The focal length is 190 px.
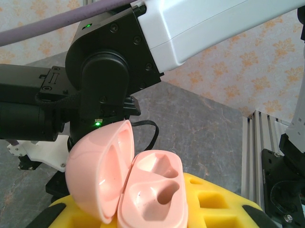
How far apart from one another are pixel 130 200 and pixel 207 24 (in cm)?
13.6

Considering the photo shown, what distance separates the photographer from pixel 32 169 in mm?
252

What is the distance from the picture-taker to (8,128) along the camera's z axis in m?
0.164

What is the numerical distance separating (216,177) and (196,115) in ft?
0.704

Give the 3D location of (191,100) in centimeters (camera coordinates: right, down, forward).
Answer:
(13.9, -4.6, 63.5)

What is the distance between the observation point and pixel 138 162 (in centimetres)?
7.9

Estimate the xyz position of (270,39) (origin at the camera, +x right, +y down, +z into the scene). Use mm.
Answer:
(361, -226, 555)

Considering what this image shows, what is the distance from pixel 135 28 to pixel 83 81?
51mm

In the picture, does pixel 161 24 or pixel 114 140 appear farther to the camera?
pixel 161 24

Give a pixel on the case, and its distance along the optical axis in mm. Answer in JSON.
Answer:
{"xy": [143, 190], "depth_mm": 64}

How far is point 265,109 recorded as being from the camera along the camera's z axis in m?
0.661

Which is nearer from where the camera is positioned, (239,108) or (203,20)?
(203,20)

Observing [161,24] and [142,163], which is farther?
[161,24]

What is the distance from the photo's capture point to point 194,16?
5.34 inches

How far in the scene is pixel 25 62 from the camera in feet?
1.984

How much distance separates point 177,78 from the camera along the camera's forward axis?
0.741 m

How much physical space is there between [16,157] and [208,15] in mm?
386

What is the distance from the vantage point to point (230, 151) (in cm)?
47.5
